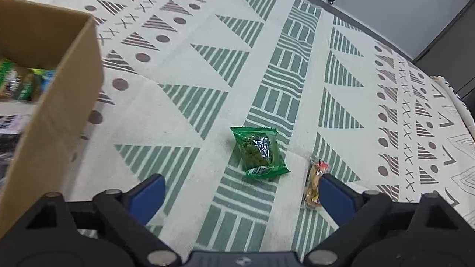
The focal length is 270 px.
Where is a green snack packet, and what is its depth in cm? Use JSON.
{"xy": [259, 152], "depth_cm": 24.7}
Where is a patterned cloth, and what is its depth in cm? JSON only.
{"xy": [209, 73], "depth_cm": 31.9}
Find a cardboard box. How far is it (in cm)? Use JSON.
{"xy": [58, 102], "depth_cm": 14.6}
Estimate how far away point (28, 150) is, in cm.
11.7
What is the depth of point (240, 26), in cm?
38.9
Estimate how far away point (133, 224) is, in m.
0.073
